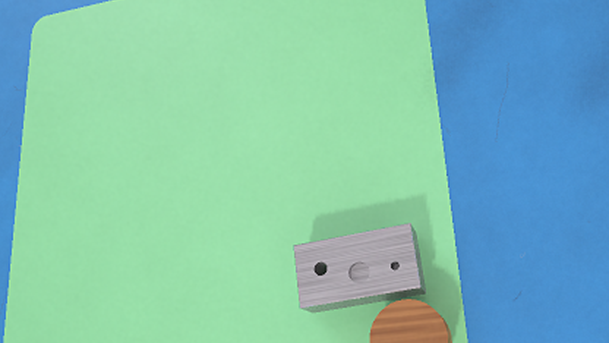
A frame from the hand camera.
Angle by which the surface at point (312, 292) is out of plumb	90°
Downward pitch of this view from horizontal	63°
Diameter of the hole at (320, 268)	7 millimeters
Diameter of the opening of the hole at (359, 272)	11 millimeters
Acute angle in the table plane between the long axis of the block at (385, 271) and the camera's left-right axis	6°
